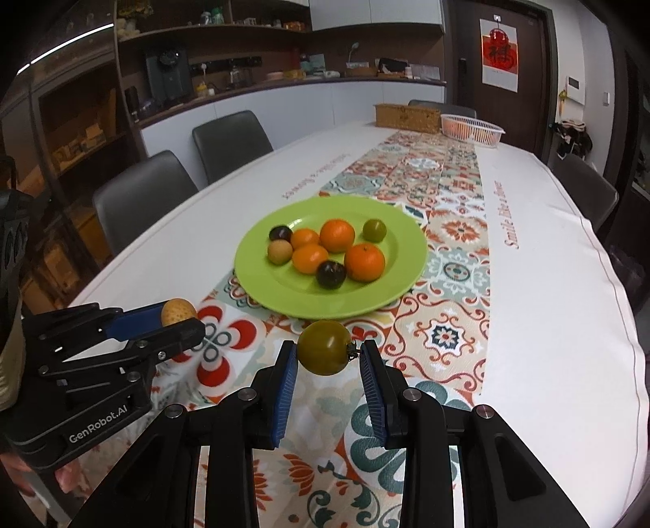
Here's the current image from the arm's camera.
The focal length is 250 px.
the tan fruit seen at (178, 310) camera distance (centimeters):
14
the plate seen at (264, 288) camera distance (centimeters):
24
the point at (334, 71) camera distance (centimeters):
165
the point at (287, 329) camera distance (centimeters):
22
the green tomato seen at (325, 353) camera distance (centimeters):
11
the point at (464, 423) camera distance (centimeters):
7
